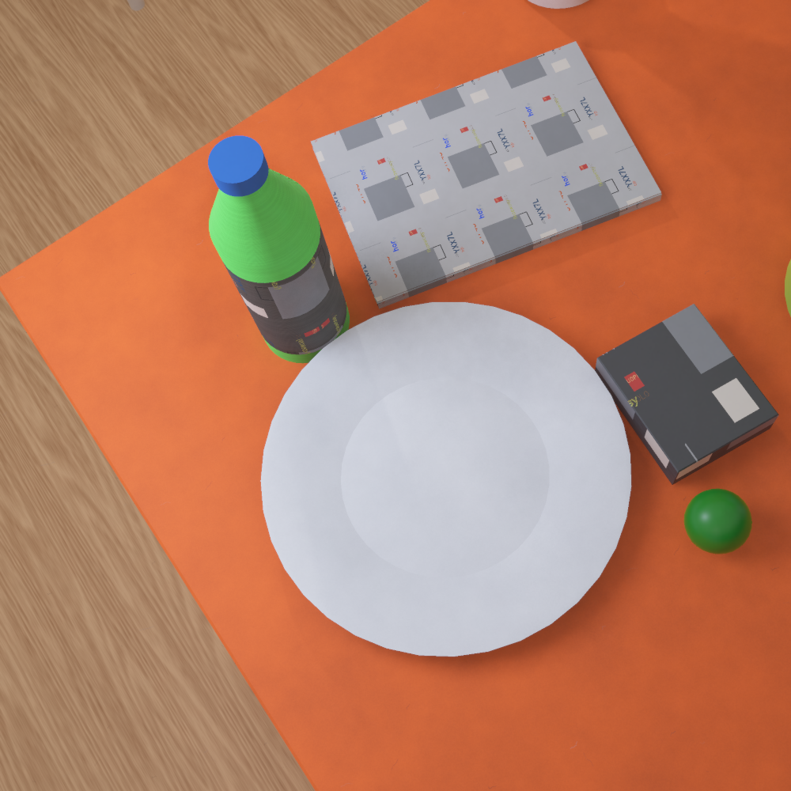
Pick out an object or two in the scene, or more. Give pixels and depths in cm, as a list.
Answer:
- bottle (274, 251): 60.1 cm
- book (482, 173): 76.7 cm

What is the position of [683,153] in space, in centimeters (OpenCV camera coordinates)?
(20.9, -17.5, 76.5)

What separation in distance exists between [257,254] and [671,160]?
335 millimetres

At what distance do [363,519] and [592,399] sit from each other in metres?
0.17

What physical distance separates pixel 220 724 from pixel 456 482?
3.016ft

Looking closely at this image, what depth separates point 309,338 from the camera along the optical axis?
70.3 cm

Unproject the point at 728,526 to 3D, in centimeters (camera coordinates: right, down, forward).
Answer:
(19.7, 7.7, 62.5)

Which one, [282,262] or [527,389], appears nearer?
[282,262]

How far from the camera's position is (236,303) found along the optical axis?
2.492 feet

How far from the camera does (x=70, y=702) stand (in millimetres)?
1500

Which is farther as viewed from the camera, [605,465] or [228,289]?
[228,289]

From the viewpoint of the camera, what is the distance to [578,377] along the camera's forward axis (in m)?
0.69

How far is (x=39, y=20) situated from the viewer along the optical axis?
1.98 m

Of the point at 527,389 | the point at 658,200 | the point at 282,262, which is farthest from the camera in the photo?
the point at 658,200

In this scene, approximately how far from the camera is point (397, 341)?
721 mm

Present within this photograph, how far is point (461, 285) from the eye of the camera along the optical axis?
74.5 centimetres

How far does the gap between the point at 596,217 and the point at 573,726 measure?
0.34 m

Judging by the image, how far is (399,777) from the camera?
0.63m
